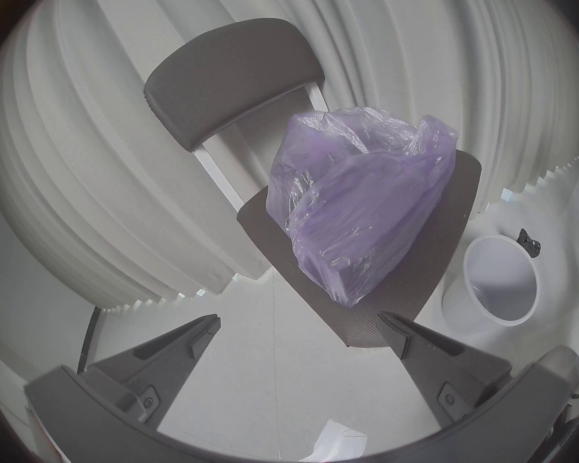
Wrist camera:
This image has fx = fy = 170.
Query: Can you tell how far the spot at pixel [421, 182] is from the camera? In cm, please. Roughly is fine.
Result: 16 cm.
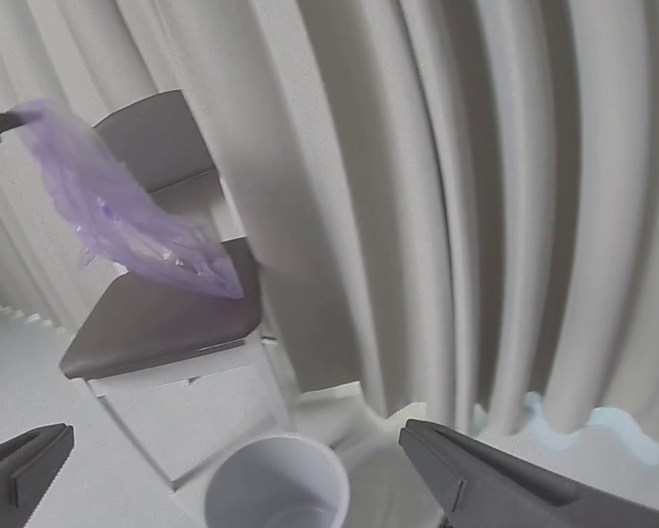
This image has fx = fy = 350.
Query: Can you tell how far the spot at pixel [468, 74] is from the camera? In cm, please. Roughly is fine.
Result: 43 cm.
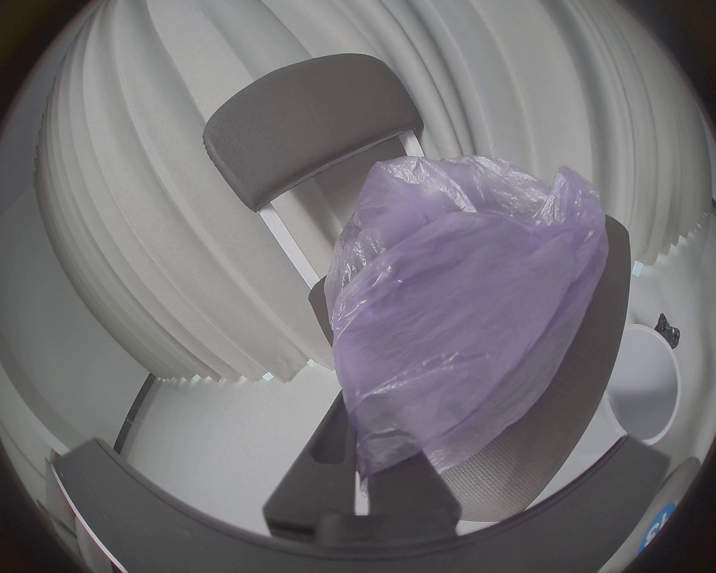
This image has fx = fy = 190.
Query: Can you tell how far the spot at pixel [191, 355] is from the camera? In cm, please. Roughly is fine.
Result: 81 cm.
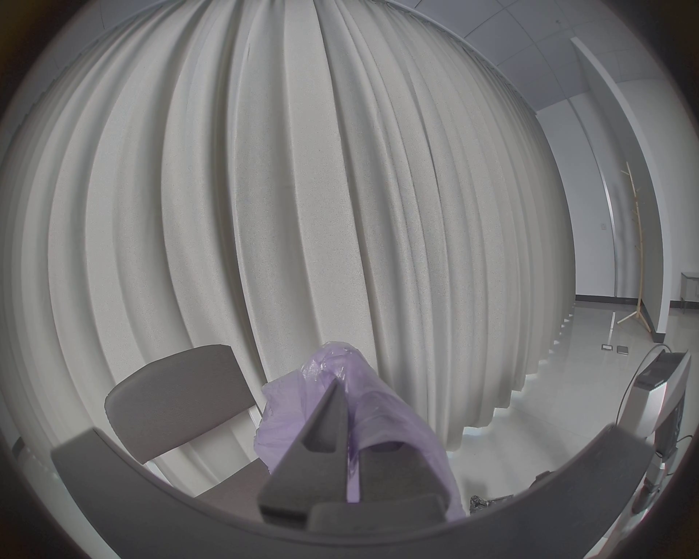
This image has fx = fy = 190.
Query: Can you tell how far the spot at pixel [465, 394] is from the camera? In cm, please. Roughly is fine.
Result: 59 cm.
